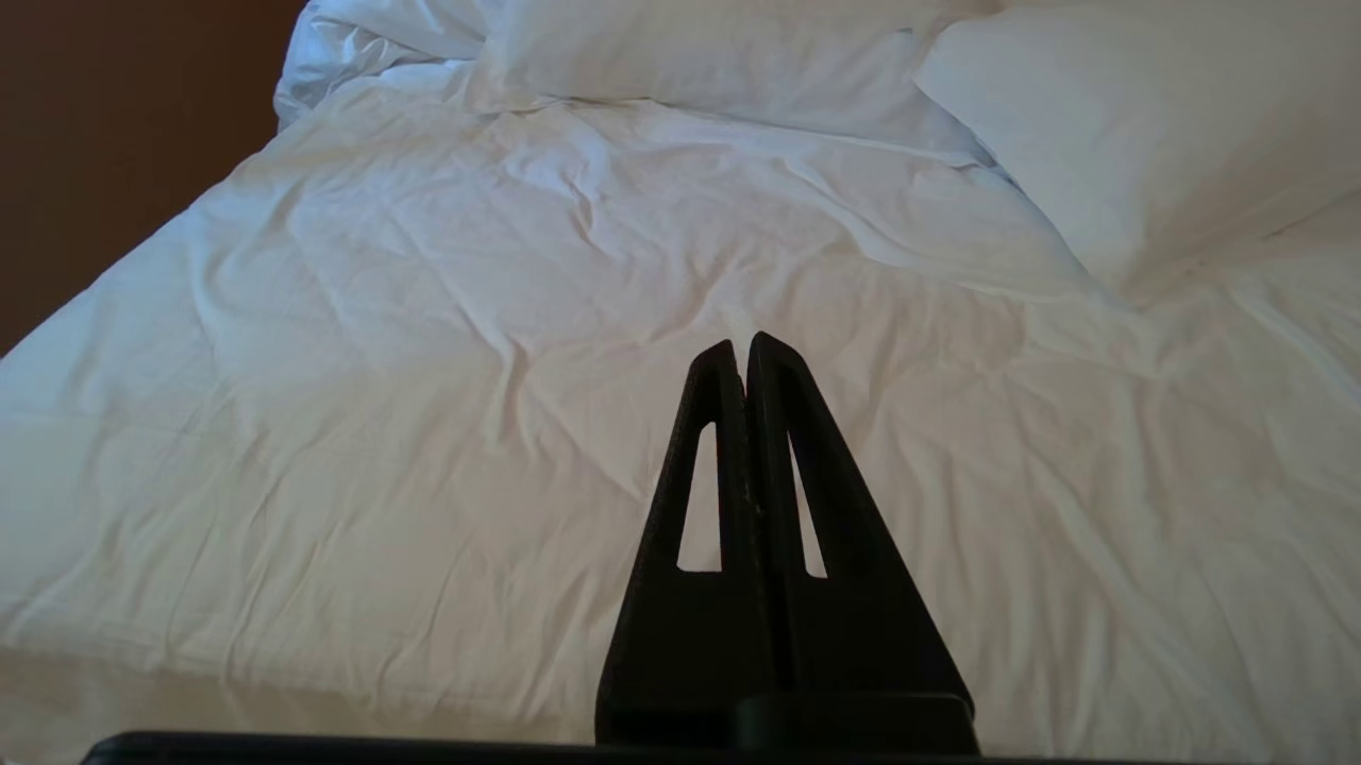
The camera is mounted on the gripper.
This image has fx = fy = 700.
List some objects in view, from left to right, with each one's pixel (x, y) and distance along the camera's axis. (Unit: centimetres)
white pillow: [843, 67], 88.8 cm
white pillow: [1158, 138], 65.3 cm

